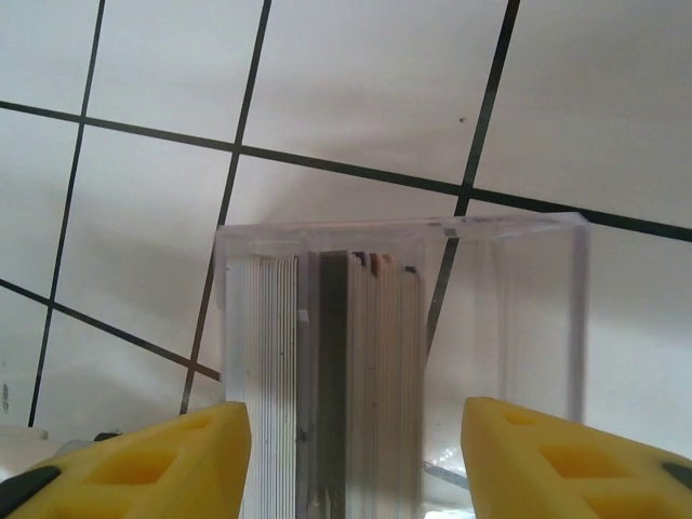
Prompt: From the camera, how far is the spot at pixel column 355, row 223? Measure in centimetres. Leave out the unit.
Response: 16.6

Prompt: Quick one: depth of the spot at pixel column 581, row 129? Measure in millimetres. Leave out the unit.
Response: 137

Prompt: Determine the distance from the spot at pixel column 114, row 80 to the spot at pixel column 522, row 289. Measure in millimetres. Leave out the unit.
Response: 215

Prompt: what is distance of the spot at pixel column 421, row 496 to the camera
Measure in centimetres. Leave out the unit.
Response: 15.7

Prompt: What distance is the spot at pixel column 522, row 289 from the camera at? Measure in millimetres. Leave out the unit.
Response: 144

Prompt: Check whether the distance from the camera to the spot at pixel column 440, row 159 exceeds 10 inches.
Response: No

